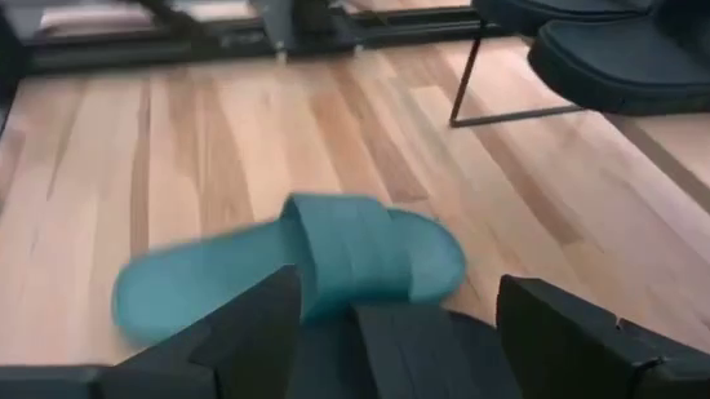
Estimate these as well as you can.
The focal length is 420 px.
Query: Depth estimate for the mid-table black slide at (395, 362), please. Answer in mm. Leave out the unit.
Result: 239
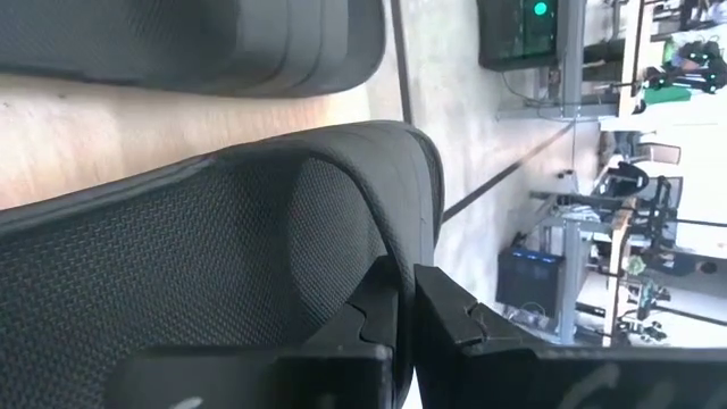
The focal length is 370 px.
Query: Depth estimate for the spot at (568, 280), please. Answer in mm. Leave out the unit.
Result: 2955
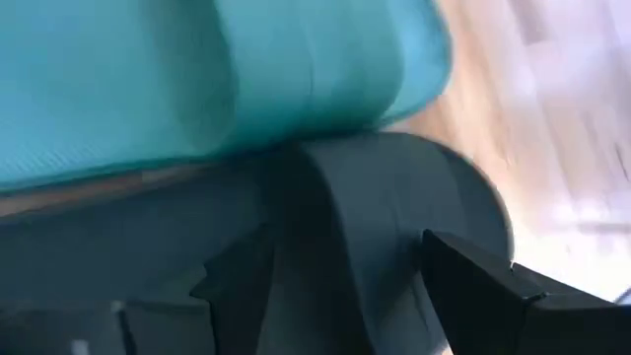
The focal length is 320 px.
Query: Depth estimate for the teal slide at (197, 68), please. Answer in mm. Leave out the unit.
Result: 110
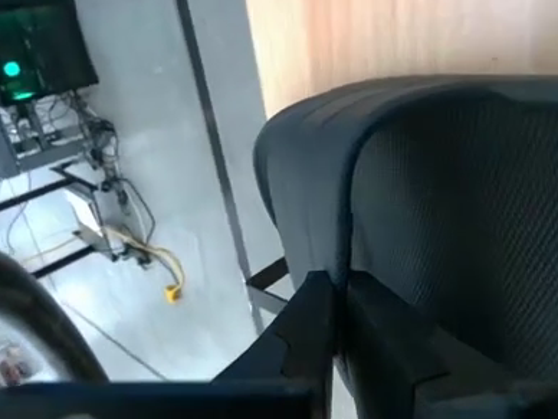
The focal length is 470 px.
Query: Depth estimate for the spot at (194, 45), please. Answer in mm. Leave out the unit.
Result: 1715
